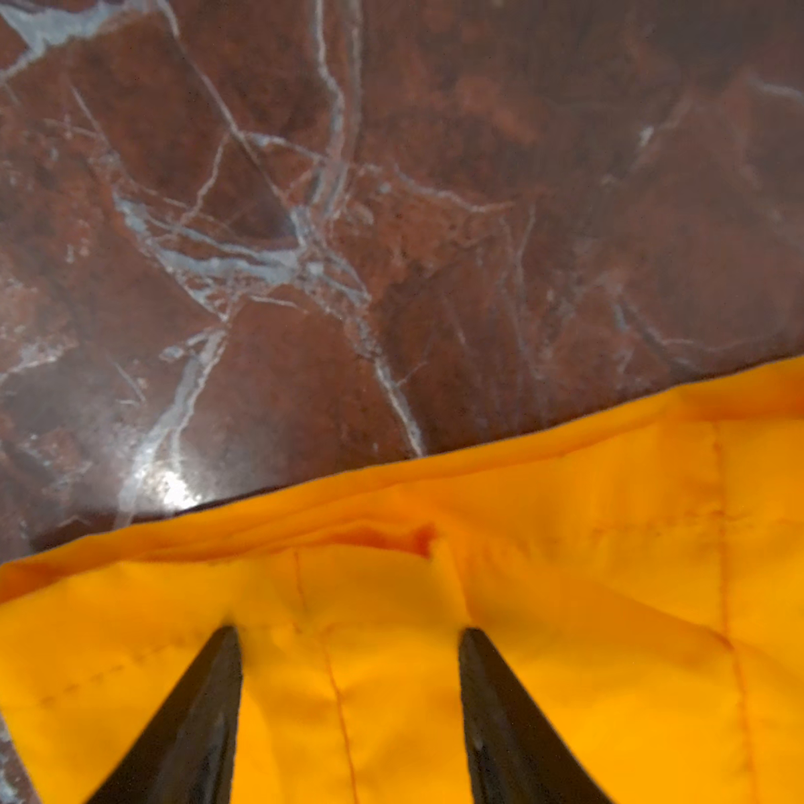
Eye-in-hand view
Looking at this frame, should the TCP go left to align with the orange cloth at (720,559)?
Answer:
no
